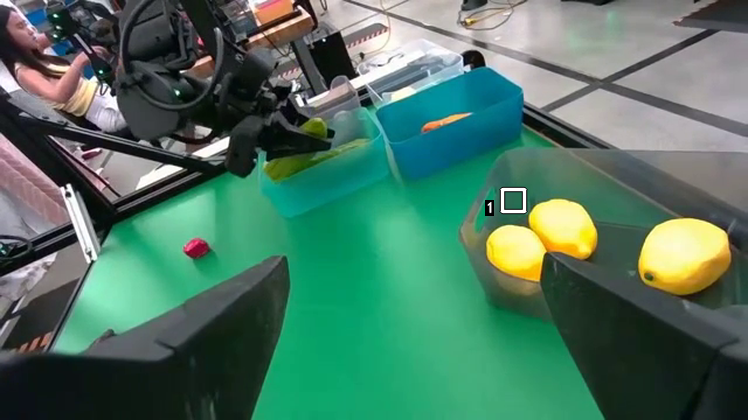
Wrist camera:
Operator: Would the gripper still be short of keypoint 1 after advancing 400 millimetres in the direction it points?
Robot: No
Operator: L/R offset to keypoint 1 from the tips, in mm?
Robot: 135 to the right
